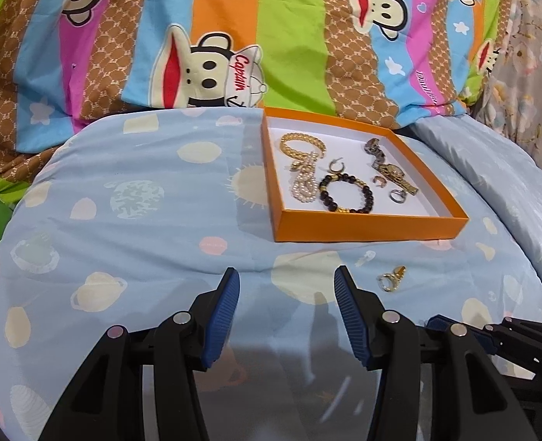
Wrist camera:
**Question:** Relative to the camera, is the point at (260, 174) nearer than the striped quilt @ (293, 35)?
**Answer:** yes

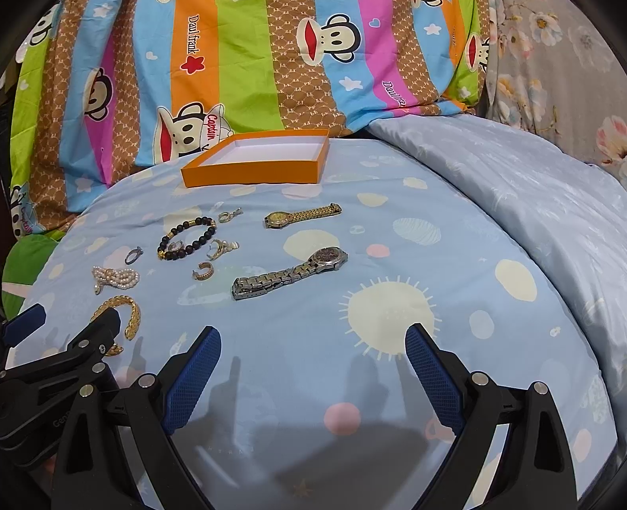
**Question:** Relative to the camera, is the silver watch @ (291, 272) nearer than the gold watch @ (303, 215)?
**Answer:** yes

